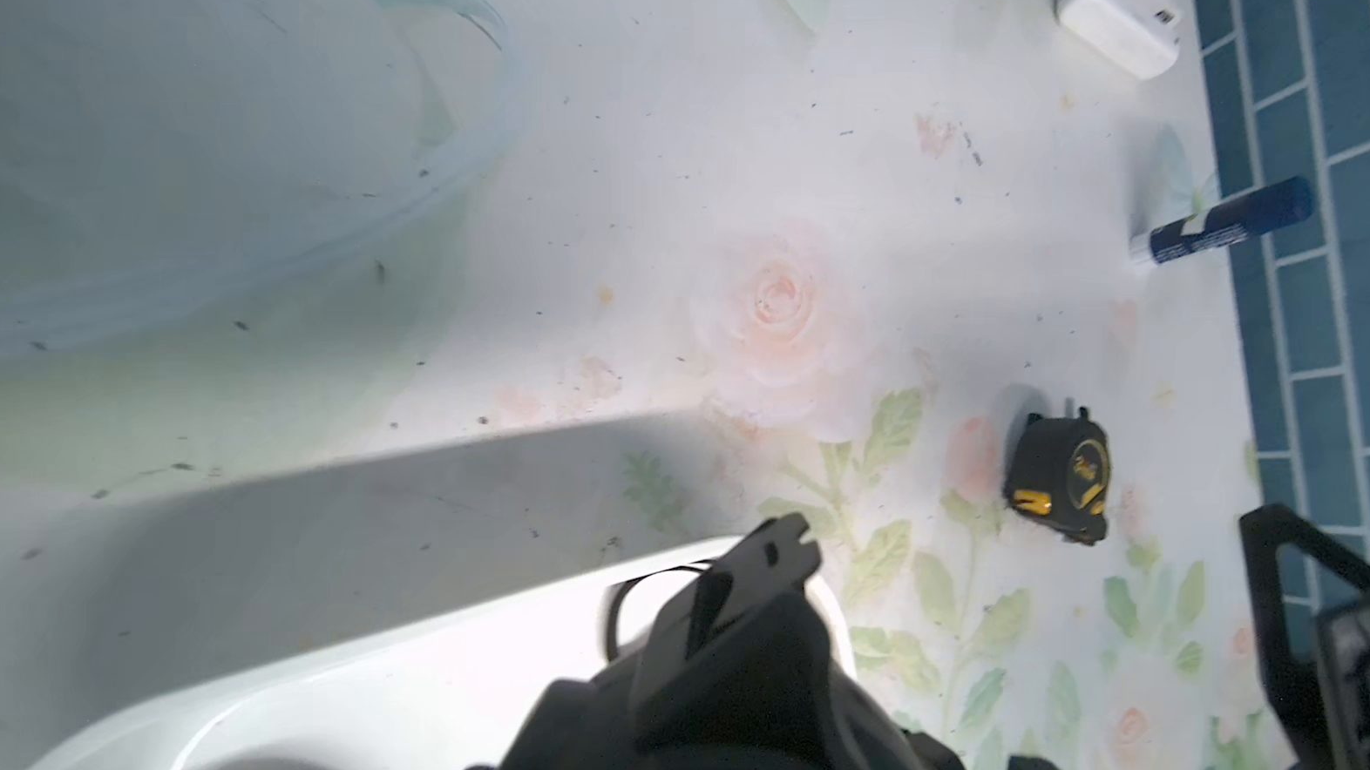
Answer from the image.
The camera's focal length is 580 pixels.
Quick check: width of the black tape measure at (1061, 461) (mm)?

57 millimeters

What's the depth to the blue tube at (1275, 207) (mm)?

347 millimeters

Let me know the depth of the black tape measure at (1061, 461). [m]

0.324 meters

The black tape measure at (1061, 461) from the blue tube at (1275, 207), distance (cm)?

19.9 centimeters

